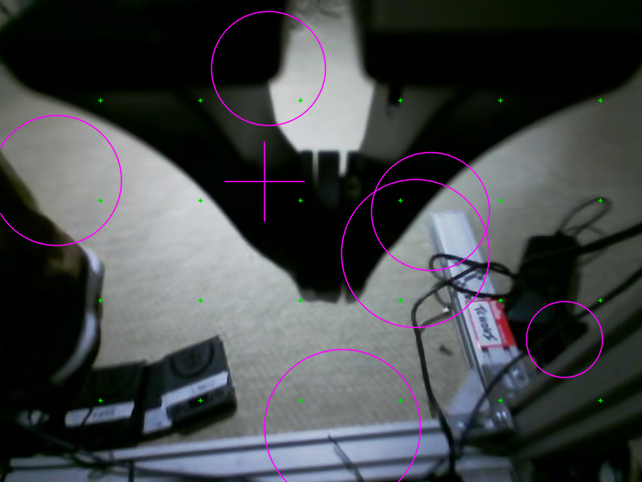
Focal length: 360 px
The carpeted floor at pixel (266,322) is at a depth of 24.0 inches.
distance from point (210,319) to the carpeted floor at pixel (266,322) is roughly 3.9 inches
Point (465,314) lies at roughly 21.9 inches from the camera.
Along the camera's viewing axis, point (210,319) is 24.5 inches out.
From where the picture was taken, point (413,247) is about 26.7 inches away.
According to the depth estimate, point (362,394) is 20.9 inches from the camera.
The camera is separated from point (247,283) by 26.0 inches.
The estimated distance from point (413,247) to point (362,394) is 11.3 inches.
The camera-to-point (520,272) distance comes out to 23.8 inches.
